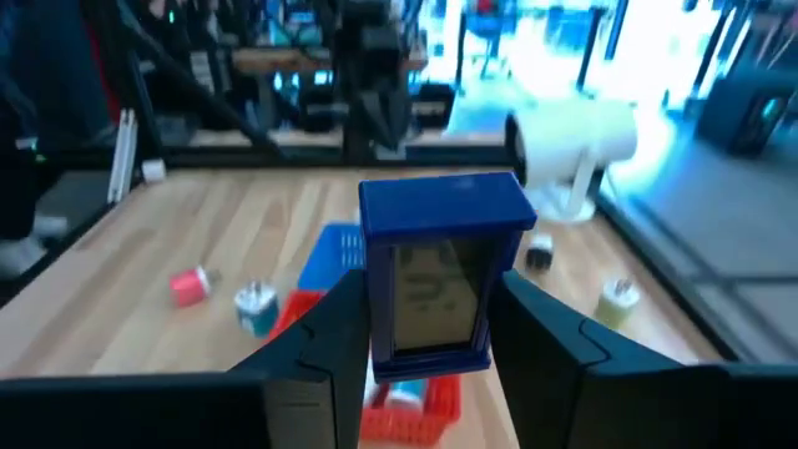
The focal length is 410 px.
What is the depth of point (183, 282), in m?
0.430
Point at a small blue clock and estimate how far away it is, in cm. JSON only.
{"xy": [447, 223], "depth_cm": 8.6}
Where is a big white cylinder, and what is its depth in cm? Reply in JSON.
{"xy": [566, 129], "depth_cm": 52.2}
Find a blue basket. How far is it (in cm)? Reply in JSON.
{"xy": [339, 250], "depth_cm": 47.5}
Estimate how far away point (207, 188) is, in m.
0.661
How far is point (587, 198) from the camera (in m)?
0.607
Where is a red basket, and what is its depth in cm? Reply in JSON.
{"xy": [403, 425], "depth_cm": 28.5}
